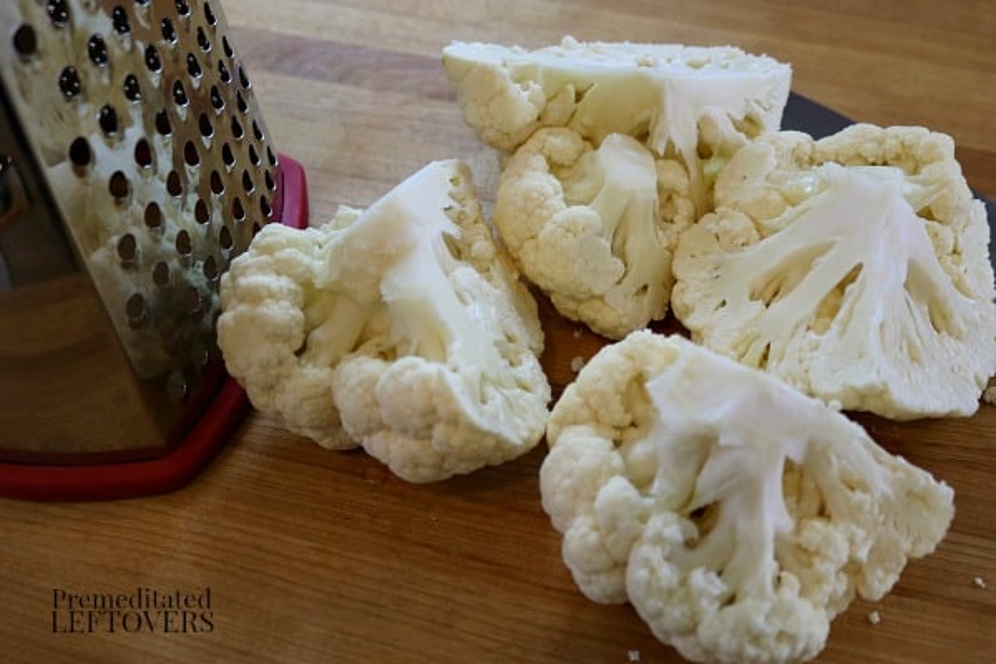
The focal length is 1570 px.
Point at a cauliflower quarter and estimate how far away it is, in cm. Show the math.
Location: (390, 332)
Opposite edges: (231, 269), (550, 392)
Apparent size = √((550 - 231)² + (392 - 269)²) = 342 px
Physical size ≈ 11.4 cm
Depth = focal length · physical size / apparent size = 1570 · 11.4 / 342 = 52.3 cm
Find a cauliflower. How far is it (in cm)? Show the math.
Location: (623, 93)
Opposite edges: (450, 80), (782, 107)
Apparent size = √((782 - 450)² + (107 - 80)²) = 333 px
Physical size ≈ 12.2 cm
Depth = focal length · physical size / apparent size = 1570 · 12.2 / 333 = 57.5 cm
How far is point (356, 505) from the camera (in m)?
0.53
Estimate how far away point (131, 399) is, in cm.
51.7
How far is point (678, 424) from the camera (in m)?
0.47
